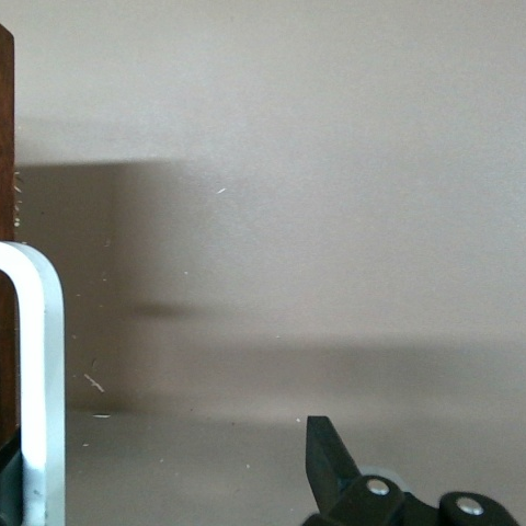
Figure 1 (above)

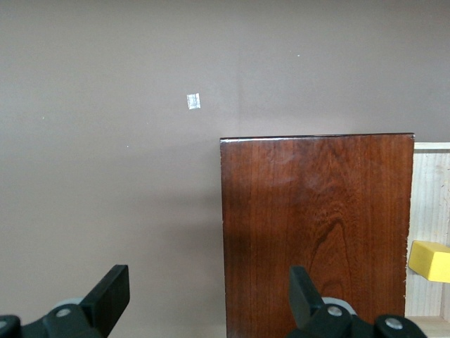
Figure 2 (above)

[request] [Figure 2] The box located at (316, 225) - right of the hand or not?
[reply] yes
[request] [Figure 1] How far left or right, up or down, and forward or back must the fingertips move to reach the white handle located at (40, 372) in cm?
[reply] left by 3.7 cm, then up by 3.7 cm, then back by 4.3 cm
